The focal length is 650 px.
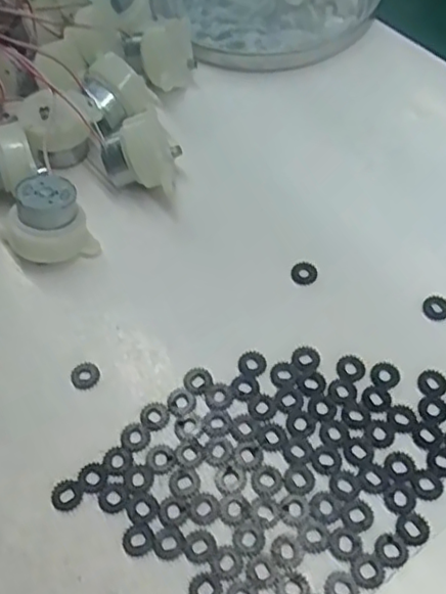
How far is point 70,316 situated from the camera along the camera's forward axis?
26.1 centimetres

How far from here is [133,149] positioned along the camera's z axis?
0.925 ft

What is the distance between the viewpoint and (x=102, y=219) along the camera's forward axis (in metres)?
0.29

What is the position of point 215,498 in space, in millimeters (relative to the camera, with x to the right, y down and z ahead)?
(-3, 68, 220)

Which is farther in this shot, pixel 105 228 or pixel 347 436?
pixel 105 228

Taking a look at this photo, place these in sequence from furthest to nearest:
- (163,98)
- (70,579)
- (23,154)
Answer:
(163,98) → (23,154) → (70,579)

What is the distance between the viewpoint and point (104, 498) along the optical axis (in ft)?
0.73

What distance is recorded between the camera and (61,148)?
295 millimetres

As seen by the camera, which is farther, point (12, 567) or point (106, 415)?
point (106, 415)

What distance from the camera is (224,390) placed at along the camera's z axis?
0.24m

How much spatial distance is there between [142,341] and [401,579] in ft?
0.41

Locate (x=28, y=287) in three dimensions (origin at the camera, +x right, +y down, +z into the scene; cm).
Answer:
(-8.2, -0.4, 27.3)

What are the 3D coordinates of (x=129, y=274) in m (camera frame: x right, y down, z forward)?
(-0.039, -0.009, 0.269)

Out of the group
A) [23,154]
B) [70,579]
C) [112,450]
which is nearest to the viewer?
[70,579]

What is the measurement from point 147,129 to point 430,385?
0.519 ft

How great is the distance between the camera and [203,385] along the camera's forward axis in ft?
0.79

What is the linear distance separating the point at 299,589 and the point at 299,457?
4.2 cm

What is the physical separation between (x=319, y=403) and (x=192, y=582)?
75mm

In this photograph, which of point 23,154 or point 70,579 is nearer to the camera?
point 70,579

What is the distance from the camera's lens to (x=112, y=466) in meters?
0.23

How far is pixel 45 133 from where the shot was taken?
0.931 ft

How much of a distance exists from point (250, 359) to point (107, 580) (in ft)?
0.30

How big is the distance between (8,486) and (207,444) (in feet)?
0.23
